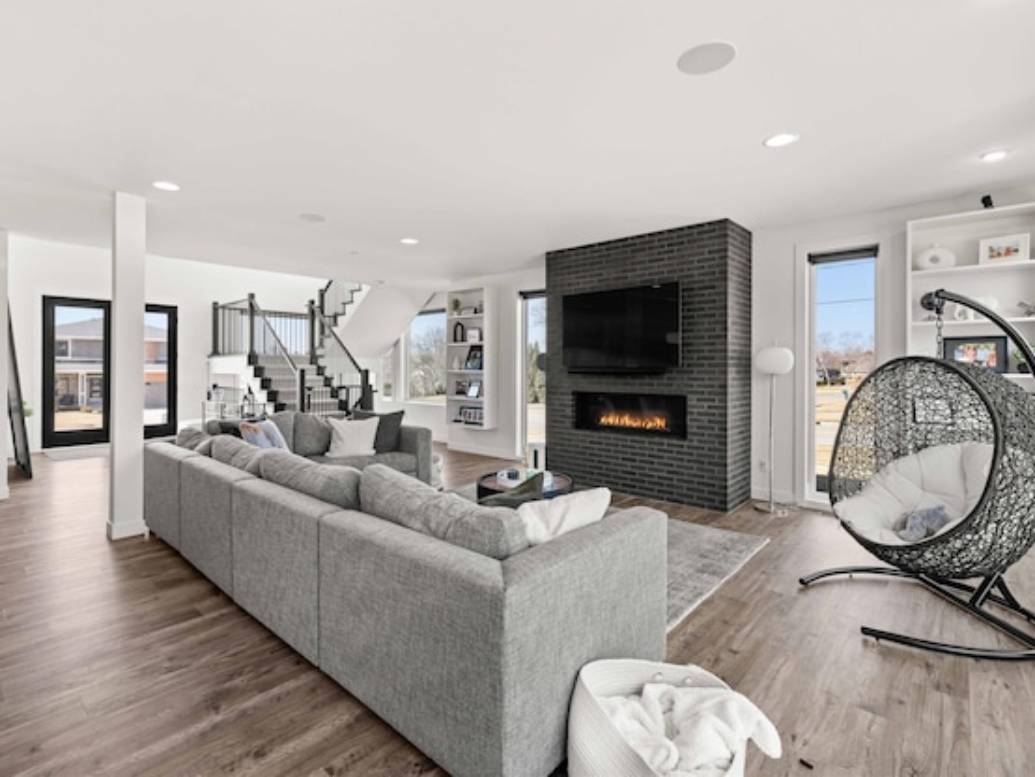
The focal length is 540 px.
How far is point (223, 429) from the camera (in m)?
4.637
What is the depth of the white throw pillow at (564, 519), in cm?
195.1
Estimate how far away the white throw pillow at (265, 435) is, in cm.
445.9
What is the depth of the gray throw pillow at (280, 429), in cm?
517.2
